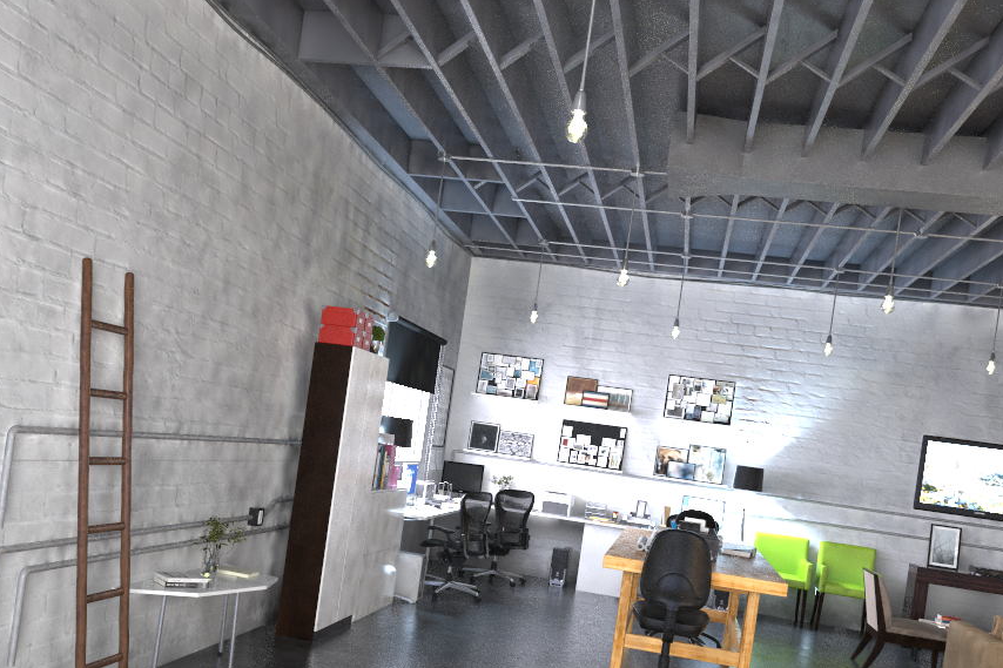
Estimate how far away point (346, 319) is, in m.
7.202
